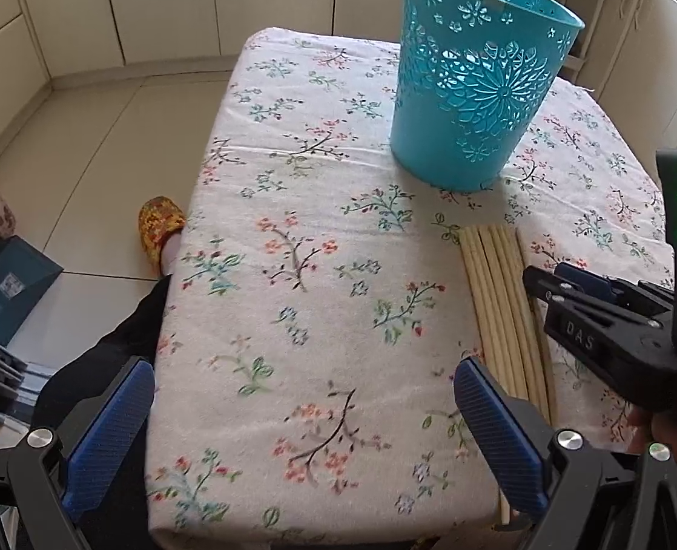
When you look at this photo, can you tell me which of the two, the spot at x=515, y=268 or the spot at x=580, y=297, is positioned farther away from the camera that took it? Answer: The spot at x=515, y=268.
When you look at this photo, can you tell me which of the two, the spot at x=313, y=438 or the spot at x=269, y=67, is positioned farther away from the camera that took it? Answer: The spot at x=269, y=67.
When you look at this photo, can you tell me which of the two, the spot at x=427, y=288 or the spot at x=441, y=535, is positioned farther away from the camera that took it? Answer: The spot at x=427, y=288.
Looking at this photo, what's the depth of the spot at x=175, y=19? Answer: About 91.0 centimetres.
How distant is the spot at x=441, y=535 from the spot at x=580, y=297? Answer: About 14.2 centimetres.
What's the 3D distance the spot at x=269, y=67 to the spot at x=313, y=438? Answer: About 36.1 centimetres.
